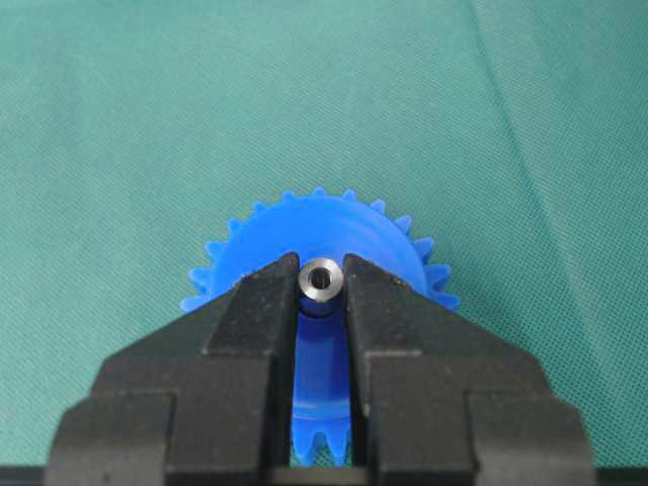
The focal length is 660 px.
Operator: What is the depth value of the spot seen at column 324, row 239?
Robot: approximately 0.179 meters
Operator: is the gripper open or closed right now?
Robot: it's nearly closed, with just a narrow gap between the fingers.
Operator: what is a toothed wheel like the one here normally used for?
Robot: it meshes with other gears to pass along turning motion.
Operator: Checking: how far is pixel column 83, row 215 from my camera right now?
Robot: approximately 0.232 meters
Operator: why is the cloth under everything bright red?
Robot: it isn't red, it's green.
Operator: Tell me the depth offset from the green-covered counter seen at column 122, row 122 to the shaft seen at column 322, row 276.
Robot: approximately -0.096 meters
